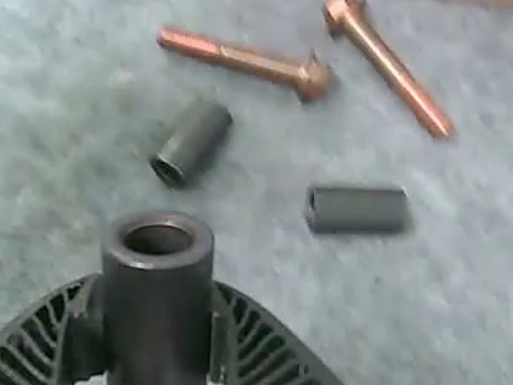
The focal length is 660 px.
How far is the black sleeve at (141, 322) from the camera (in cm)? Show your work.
Actual span ≈ 1.9 cm
Edge pixels: (102, 322), (211, 322)
Apparent span = 211 − 102 = 109 px
Depth = focal length × actual span ÷ apparent span = 660 × 1.9 ÷ 109 = 11.5 cm
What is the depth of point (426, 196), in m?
0.265
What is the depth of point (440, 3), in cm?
31.0
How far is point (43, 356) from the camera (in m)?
0.104
